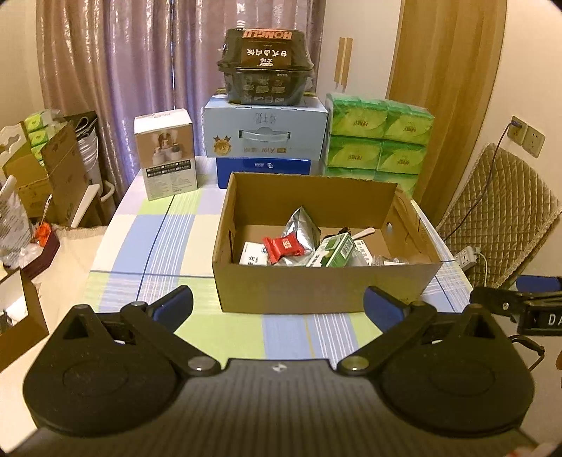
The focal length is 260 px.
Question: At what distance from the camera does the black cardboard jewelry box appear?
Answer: The camera can't see the black cardboard jewelry box from here.

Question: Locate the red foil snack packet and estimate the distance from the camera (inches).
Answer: (283,247), 17 inches

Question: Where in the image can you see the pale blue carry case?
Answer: (265,137)

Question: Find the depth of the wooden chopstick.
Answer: There isn't a wooden chopstick in this view.

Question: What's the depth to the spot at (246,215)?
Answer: Around 21 inches.

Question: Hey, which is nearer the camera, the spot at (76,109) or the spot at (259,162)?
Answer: The spot at (259,162).

